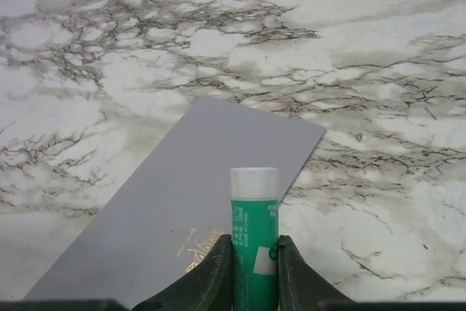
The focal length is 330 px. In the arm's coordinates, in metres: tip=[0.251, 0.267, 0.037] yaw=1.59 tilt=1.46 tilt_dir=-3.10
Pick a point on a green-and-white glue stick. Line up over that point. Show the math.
Green-and-white glue stick: pixel (254, 185)
Going straight down, the gripper lands at: (257, 245)
Error right in the picture: about 0.006 m
Error up in the picture: about 0.011 m
Picture right, in the arm's axes = (cos(yaw), sin(yaw)) = (cos(1.59), sin(1.59)) = (-0.019, 1.000)
Picture up, in the arm's axes = (-sin(yaw), cos(yaw)) = (-1.000, -0.019)
Move = error right * picture right + error up * picture up = 0.006 * (-0.019, 1.000) + 0.011 * (-1.000, -0.019) = (-0.011, 0.006) m
Target = tip + move = (0.251, 0.267) + (-0.011, 0.006) = (0.240, 0.273) m
Distance to move = sqrt((-0.011)^2 + 0.006^2) = 0.013 m
Lined up before moving (within 0.02 m)? 0.013 < 0.02, so yes
